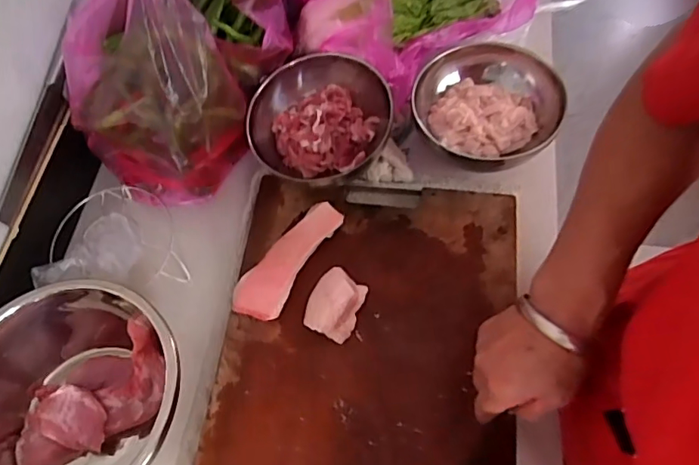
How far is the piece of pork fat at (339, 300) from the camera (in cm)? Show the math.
Edge pixels: (343, 269), (310, 330)
Physical size ≈ 7.3 cm
Size in pixels = √((343 - 310)² + (330 - 269)²) = 69 px
Focal length ≈ 510 px
Depth = focal length × physical size / size in pixels = 510 × 7.3 / 69 = 54.0 cm
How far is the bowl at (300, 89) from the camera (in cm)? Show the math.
Edge pixels: (245, 118), (393, 118)
Physical size ≈ 17.9 cm
Size in pixels = 393 - 245 = 148 px
Depth = focal length × physical size / size in pixels = 510 × 17.9 / 148 = 61.7 cm
